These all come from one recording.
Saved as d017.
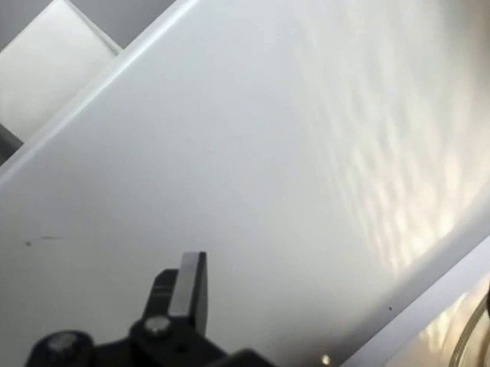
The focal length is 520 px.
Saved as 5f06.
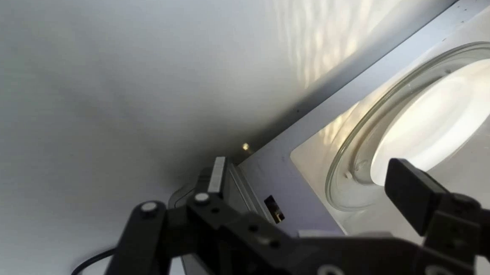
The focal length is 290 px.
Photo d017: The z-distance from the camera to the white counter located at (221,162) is 0.347 metres.
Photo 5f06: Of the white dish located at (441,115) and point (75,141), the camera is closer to point (75,141).
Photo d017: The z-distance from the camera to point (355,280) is 0.425 metres.
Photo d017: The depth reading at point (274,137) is 0.353 metres.
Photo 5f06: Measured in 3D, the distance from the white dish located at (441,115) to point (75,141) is 0.407 metres.
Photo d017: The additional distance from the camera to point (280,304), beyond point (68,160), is 0.095 metres.
